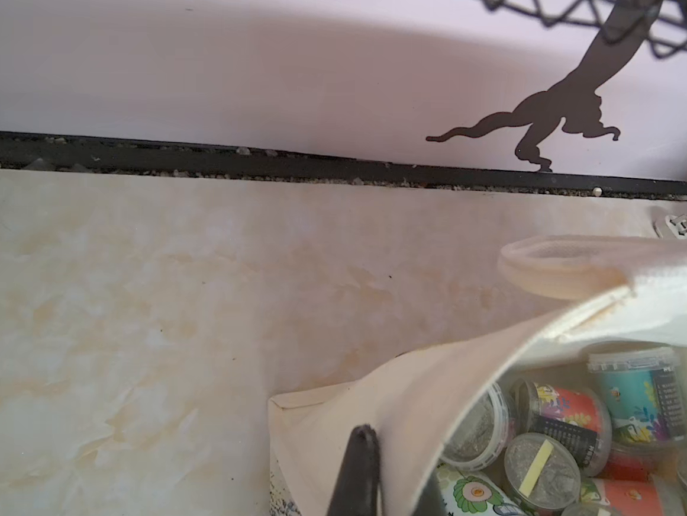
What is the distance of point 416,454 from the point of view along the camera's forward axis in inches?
3.09

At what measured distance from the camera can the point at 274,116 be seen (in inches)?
14.60

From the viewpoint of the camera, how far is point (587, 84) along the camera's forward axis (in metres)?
0.368

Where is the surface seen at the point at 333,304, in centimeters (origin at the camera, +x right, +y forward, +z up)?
(-0.8, 36.8, -3.9)

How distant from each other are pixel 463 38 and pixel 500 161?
0.190 m

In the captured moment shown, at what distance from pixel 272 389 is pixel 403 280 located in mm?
150

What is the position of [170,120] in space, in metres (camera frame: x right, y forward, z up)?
(-0.155, 0.365, 0.117)

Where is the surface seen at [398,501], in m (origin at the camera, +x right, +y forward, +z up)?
(0.010, 0.074, -0.040)

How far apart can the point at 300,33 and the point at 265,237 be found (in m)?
0.166

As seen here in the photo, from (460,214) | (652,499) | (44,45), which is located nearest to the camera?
(652,499)

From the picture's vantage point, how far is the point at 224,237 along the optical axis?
0.363 m

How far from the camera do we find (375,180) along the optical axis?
42.6cm

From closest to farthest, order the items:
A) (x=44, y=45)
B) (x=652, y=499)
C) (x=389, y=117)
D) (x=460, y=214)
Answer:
1. (x=652, y=499)
2. (x=44, y=45)
3. (x=389, y=117)
4. (x=460, y=214)

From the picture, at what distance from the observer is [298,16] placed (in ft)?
0.921

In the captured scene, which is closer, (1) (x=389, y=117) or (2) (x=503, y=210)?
(1) (x=389, y=117)

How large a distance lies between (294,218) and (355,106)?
0.115 metres

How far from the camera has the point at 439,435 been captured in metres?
0.078

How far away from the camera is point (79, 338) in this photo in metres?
0.319

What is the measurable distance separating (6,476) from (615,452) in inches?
17.00

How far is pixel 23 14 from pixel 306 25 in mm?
186

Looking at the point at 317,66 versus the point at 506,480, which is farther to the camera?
the point at 317,66

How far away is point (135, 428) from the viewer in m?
0.311
